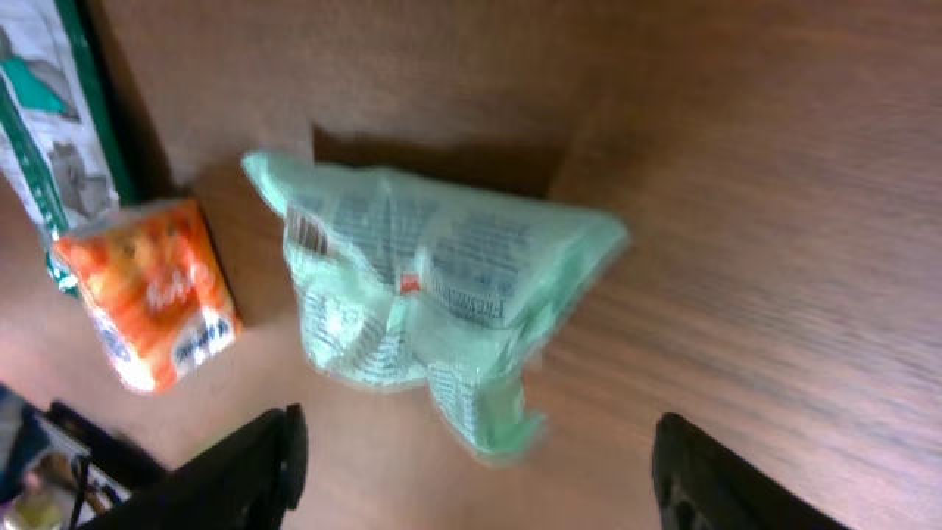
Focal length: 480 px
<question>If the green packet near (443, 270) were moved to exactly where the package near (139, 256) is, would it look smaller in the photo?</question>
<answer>Yes.</answer>
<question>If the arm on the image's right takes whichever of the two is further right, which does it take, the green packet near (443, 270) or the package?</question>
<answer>The green packet.</answer>
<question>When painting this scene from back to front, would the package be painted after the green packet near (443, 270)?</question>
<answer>No.</answer>
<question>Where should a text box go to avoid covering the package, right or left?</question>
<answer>Right.</answer>
